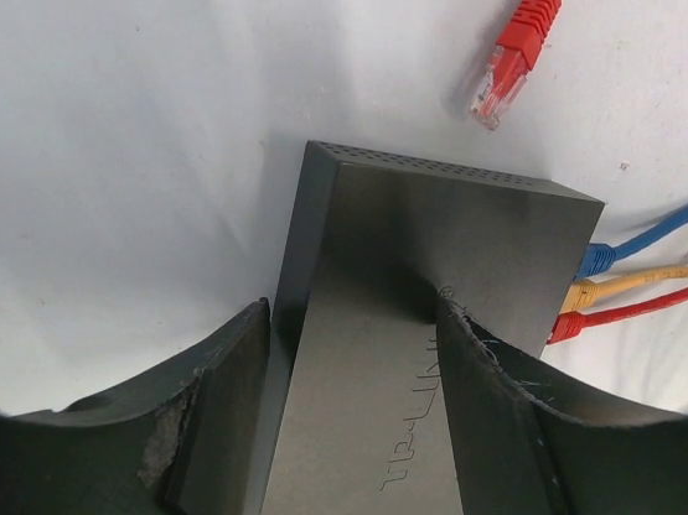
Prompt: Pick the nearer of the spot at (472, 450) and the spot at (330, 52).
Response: the spot at (472, 450)

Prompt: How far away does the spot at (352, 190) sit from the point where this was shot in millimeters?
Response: 121 millimeters

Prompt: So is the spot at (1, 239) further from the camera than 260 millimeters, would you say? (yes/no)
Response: no

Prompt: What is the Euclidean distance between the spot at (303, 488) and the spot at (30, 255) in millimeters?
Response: 108 millimeters

